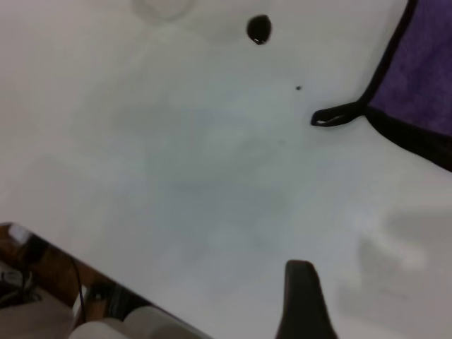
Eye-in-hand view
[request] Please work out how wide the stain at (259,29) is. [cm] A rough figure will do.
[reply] 3
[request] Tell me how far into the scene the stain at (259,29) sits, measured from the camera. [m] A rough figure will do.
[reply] 0.44
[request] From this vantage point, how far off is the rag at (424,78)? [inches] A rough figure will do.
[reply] 14
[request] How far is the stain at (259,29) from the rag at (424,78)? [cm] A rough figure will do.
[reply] 16
